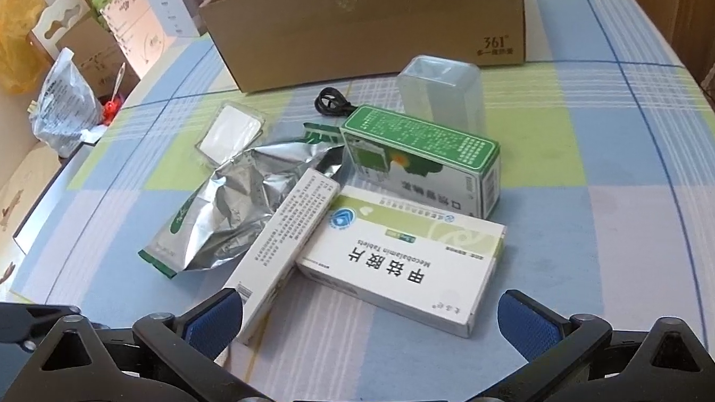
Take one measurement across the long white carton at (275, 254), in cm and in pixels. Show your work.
Actual span ≈ 3.1 cm
Endpoints: (255, 241), (294, 266)
Span in the image = sqrt((294 - 255)^2 + (266 - 241)^2) = 46 px
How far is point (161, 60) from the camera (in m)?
0.634
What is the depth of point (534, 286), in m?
0.236
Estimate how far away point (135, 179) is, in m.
0.419
